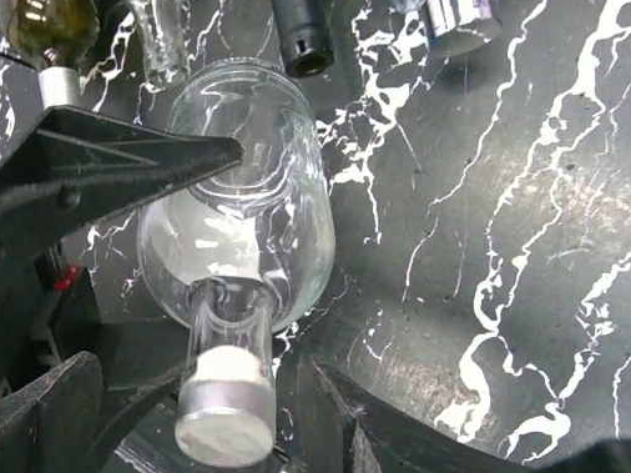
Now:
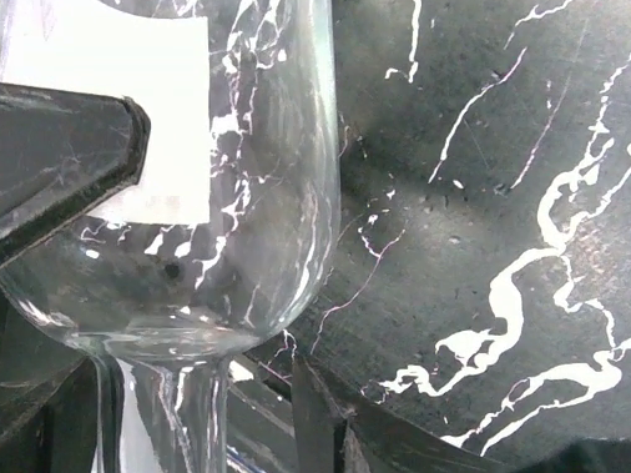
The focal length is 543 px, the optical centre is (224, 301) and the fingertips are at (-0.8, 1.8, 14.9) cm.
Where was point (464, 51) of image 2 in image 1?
[406, 224]
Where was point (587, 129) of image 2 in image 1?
[486, 254]
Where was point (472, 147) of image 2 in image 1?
[423, 275]
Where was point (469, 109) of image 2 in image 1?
[416, 253]
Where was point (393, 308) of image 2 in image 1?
[399, 394]
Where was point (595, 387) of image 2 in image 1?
[556, 435]
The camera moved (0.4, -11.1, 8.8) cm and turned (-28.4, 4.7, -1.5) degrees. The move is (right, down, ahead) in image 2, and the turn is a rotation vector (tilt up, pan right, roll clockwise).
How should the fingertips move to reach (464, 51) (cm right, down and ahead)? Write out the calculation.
Same point in image 1: (406, 224)
Lens distortion: small
With the camera's turn undone = (406, 224) rotated by (28.4, -4.7, 1.5) degrees = (398, -87)
Shift in y = -87 - 51 = -138 px
Pixels from centre = -87 - 301 = -388 px
Depth = (focal length * move down - pixels from centre * move ahead) / shift = (543 * (-11.1) - (-388) * 8.8) / (-138) = (-6027.3 - (-3414.4)) / (-138) = -2612.9 / (-138) = 18.9 cm
Right of the camera = (x - centre x) * depth / focal length = (464 - 224) * 18.9 / 543 = 8.4 cm
Down from the camera = (y - centre y) * depth / focal length = (51 - 301) * 18.9 / 543 = -8.7 cm
From the fingertips = (right, down, depth) - fingertips = (8.4, -8.7, 18.9) - (-0.8, 1.8, 14.9) = (9.2, -10.5, 4.0) cm
If I closed now, would that point be between the fingertips? no
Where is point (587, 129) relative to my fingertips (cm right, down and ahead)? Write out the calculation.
Same point in image 1: (486, 254)
Lens distortion: small
With the camera's turn undone = (486, 254) rotated by (28.4, -4.7, 1.5) degrees = (480, -40)
Shift in y = -40 - 129 = -169 px
Pixels from centre = -40 - 301 = -341 px
Depth = (focal length * move down - pixels from centre * move ahead) / shift = (543 * (-11.1) - (-341) * 8.8) / (-169) = (-6027.3 - (-3000.8)) / (-169) = -3026.5 / (-169) = 17.9 cm
Right of the camera: about 12.2 cm
Down from the camera: about -5.8 cm
From the fingertips = (right, down, depth) - fingertips = (12.2, -5.8, 17.9) - (-0.8, 1.8, 14.9) = (13.0, -7.6, 3.0) cm
If I closed now, would that point be between the fingertips? no
